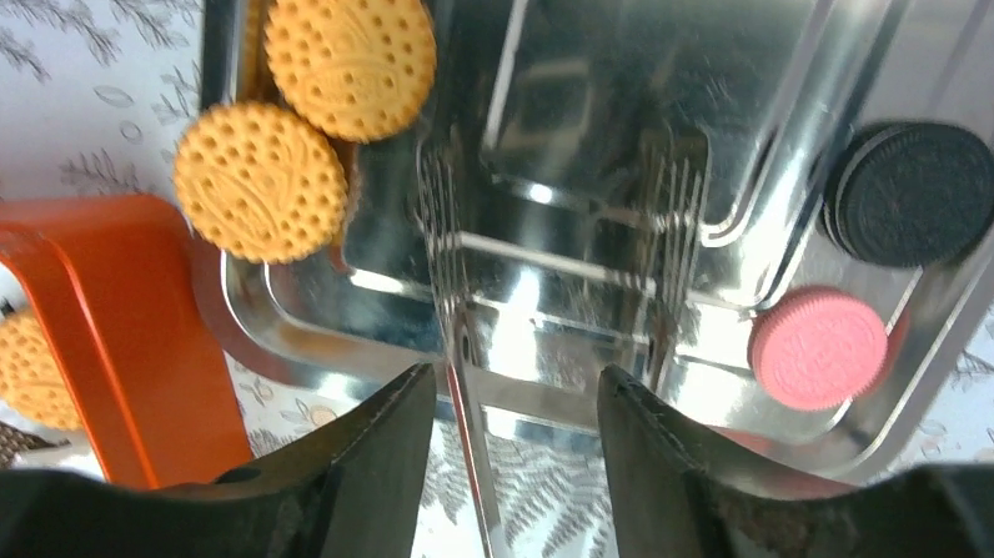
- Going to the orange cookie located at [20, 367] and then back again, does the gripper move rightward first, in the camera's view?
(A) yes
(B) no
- B
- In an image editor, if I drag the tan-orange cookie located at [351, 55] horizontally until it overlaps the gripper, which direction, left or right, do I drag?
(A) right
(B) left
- A
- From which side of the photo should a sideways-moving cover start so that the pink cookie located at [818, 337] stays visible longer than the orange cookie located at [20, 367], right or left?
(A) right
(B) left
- B
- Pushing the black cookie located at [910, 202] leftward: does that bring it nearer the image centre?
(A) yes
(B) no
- A
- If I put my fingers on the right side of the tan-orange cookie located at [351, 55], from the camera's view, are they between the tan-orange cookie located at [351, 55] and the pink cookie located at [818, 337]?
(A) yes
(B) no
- A
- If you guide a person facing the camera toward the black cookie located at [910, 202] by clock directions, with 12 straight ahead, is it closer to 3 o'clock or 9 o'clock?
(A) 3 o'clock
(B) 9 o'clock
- B
